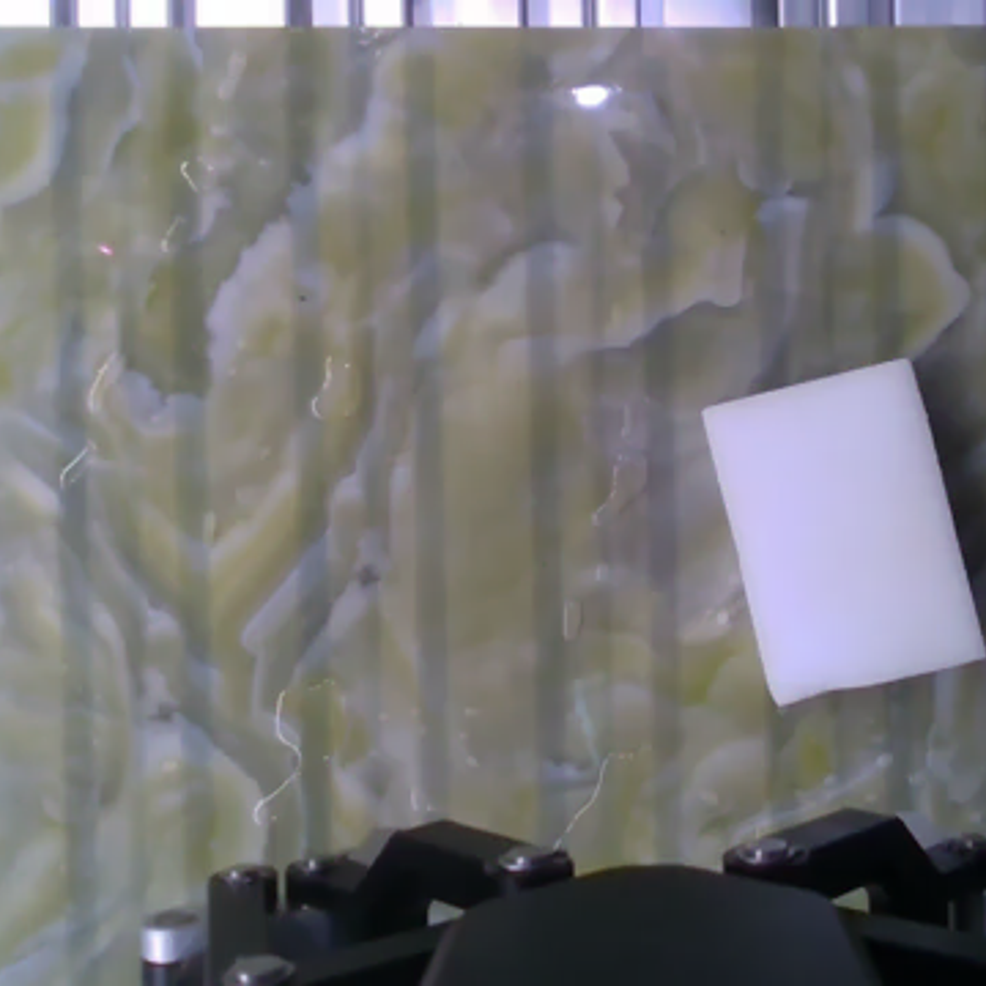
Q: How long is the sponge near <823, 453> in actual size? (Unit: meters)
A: 0.095 m
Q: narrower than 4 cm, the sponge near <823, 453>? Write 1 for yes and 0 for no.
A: 0
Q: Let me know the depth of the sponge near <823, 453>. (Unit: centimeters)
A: 38.3 cm
